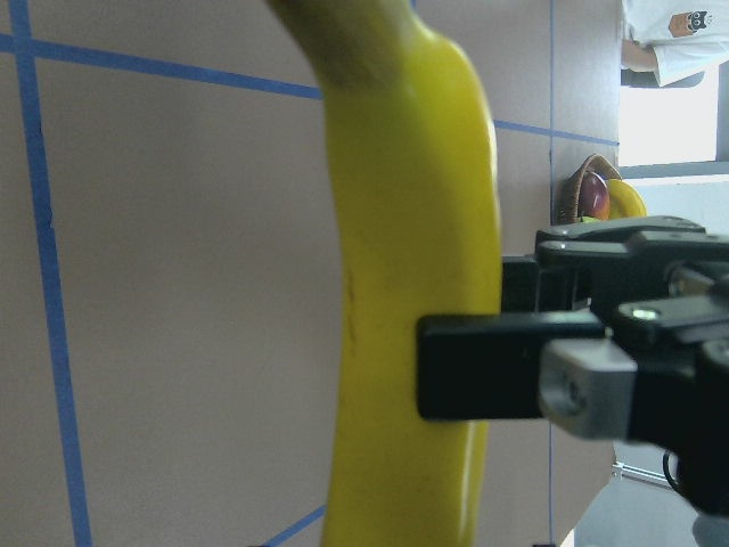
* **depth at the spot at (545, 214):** 88.8cm
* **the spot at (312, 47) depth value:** 10.0cm
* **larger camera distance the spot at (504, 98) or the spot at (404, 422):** the spot at (504, 98)
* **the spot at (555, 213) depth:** 92.1cm
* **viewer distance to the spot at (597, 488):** 120.1cm
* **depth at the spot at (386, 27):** 10.0cm
